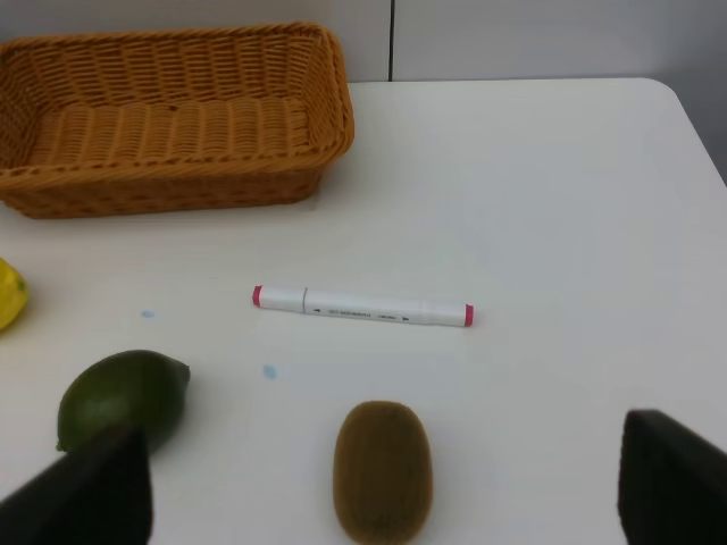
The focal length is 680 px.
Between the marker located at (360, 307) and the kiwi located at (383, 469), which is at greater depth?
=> The marker
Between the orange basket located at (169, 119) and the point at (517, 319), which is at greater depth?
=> The orange basket located at (169, 119)
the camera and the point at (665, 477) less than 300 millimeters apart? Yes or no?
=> Yes
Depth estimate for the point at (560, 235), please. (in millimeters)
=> 537 millimeters
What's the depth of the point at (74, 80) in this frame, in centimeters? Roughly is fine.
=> 62 centimeters
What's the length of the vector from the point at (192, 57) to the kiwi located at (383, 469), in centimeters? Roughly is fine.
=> 42 centimeters
